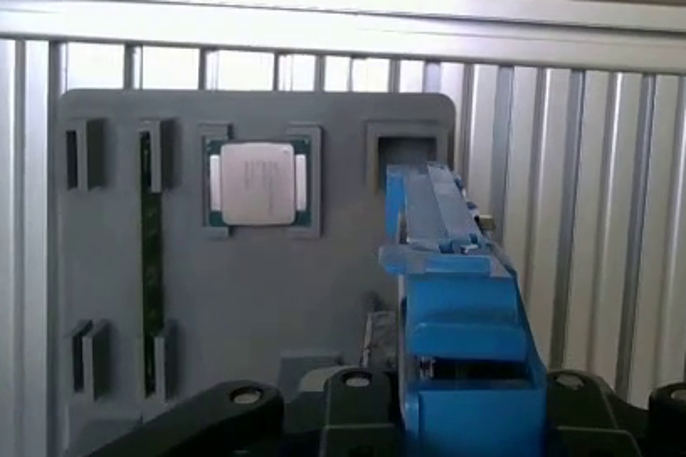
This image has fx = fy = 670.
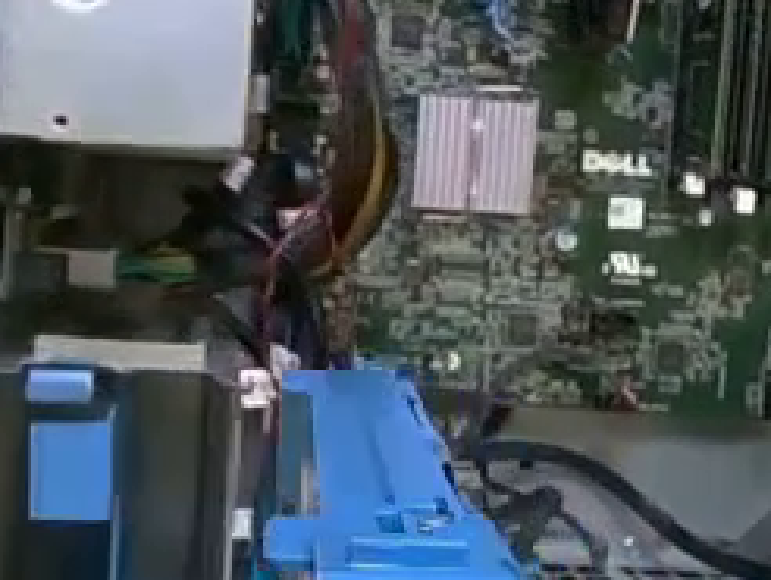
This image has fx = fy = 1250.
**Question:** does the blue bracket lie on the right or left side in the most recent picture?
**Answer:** left

